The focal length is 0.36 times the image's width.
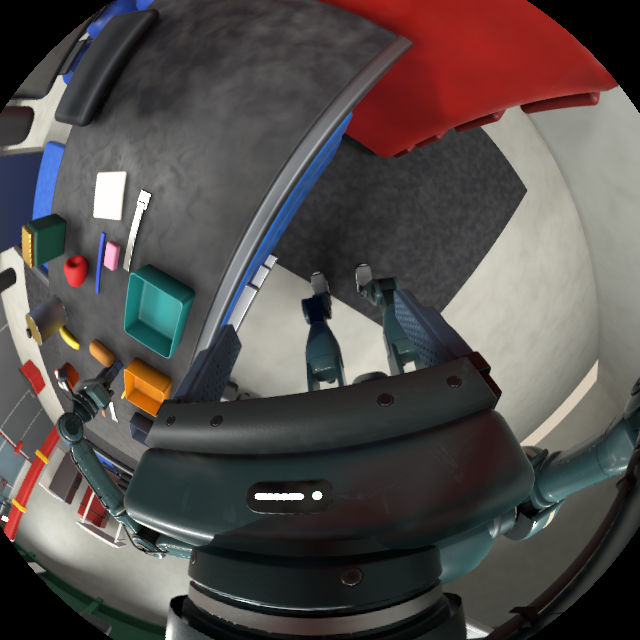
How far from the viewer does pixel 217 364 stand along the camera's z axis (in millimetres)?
121

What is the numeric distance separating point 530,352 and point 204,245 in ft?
9.32

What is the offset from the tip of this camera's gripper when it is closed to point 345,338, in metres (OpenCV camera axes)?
(0.176, 0.124, 1.376)

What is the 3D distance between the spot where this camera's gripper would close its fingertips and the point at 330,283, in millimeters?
1186

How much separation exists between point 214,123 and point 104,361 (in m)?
0.54

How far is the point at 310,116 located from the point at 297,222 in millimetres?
964

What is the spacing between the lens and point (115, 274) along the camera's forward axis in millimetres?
308

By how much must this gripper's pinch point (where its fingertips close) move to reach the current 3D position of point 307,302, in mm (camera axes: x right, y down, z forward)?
(-42, -64, 693)

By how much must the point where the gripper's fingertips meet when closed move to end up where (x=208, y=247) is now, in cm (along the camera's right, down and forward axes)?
(-16.1, -10.7, 14.9)

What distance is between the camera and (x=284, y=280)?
1320mm

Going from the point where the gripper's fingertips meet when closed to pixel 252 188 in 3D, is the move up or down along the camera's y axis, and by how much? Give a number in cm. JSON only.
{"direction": "up", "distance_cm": 17.7}

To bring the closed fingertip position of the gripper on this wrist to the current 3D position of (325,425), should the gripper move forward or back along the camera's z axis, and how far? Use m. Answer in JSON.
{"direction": "back", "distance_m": 0.098}

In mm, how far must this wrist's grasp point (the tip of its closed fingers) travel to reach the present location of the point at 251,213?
215

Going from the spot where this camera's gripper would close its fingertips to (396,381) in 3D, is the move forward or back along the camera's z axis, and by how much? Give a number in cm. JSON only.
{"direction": "back", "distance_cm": 9.1}

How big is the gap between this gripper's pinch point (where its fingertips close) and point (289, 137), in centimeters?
25.3

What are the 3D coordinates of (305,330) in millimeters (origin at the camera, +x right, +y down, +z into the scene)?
(-94, 68, 1491)

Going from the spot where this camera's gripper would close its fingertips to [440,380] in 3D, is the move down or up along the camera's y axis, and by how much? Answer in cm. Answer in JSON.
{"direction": "down", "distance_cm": 1.7}

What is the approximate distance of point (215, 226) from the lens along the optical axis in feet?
0.94

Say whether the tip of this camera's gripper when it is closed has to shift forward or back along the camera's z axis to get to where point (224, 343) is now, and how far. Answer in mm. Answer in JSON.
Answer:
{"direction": "back", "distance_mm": 19}

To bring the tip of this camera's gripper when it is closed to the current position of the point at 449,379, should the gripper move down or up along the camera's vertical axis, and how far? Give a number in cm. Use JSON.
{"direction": "down", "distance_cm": 1.7}
